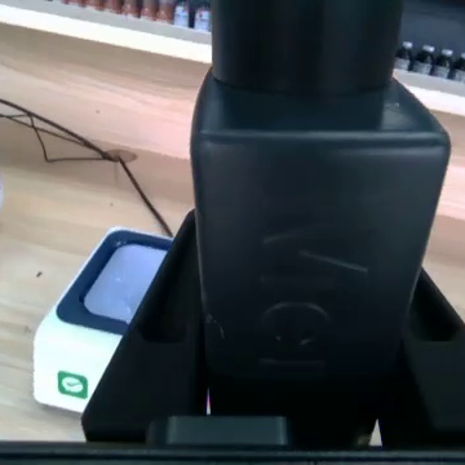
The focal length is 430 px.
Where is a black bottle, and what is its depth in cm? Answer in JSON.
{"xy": [322, 144], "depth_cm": 5.5}
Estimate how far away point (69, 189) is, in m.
0.492
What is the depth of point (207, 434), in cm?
6.0
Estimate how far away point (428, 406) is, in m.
0.067
